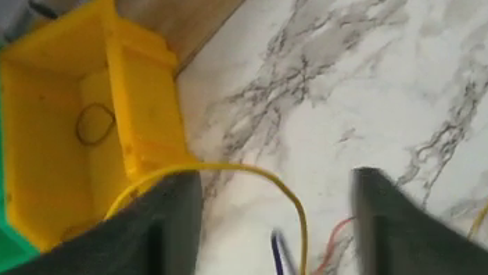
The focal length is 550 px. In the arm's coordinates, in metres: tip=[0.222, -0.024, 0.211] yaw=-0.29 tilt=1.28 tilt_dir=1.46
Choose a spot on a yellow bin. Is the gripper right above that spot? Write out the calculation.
Yellow bin: at (90, 115)
Going straight down, the gripper lands at: (469, 250)
Gap right in the image ≈ -0.310 m
Gap up in the image ≈ 0.133 m
Image right, in the arm's axes = (cos(yaw), sin(yaw)) = (cos(-0.29), sin(-0.29)) = (0.958, -0.286)
Image up, in the arm's axes = (-sin(yaw), cos(yaw)) = (0.286, 0.958)
Move = gap right × image right + gap up × image up = -0.310 × (0.958, -0.286) + 0.133 × (0.286, 0.958) = (-0.259, 0.216) m
New position = tip + move = (0.222, -0.024) + (-0.259, 0.216) = (-0.037, 0.192) m
Length of the move = √((-0.259)² + 0.216²) = 0.337 m
Lined up (within 0.02 m)? 0.337 ≥ 0.02, so no
